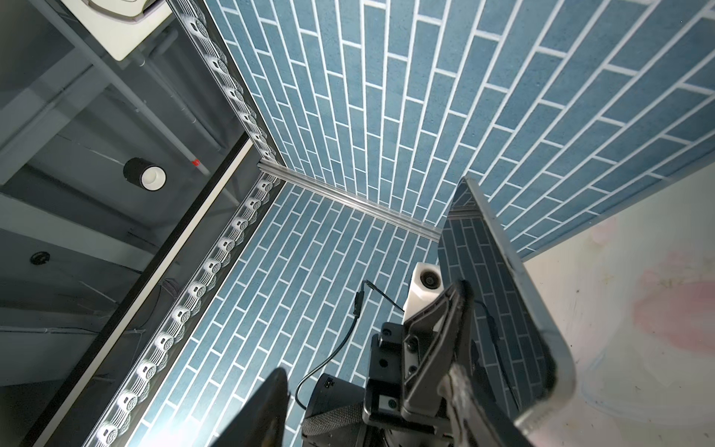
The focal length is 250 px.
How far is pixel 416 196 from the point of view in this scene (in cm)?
73.1

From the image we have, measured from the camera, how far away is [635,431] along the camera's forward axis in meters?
0.29

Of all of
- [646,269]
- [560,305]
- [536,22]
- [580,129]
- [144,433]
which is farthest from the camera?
[144,433]

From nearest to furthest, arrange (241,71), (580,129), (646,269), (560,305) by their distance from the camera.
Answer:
(646,269)
(580,129)
(560,305)
(241,71)

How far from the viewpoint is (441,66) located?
0.39 metres

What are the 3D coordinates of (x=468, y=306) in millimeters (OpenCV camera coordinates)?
(56, 36, 135)

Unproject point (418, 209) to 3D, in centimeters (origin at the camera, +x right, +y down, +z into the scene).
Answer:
(17.4, -7.0, 79.1)

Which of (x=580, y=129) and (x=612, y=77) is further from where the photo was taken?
(x=580, y=129)

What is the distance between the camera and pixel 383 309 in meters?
0.77

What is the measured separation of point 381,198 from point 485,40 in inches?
20.49

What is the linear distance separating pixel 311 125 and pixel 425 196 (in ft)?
1.16

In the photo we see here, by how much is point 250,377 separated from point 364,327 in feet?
1.14

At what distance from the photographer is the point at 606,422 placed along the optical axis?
1.067ft

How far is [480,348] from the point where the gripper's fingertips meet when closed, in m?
0.09

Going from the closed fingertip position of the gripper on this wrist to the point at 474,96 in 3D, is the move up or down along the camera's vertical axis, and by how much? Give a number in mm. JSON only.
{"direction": "up", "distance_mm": 261}

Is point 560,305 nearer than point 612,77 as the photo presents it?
No

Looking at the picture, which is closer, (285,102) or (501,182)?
(501,182)

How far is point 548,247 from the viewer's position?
615mm

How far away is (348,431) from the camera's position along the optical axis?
0.667 feet

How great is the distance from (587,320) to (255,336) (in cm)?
78.5

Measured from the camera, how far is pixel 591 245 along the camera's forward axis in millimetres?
472

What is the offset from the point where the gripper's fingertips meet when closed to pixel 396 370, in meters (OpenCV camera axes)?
(0.024, 0.041, 0.086)

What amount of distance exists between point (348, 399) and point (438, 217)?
638 mm

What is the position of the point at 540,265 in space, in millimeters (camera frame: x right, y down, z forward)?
(434, 71, 621)

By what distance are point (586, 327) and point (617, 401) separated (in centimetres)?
11.5

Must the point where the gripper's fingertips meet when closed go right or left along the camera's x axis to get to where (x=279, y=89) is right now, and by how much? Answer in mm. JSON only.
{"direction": "left", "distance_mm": 193}

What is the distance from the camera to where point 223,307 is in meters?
0.78
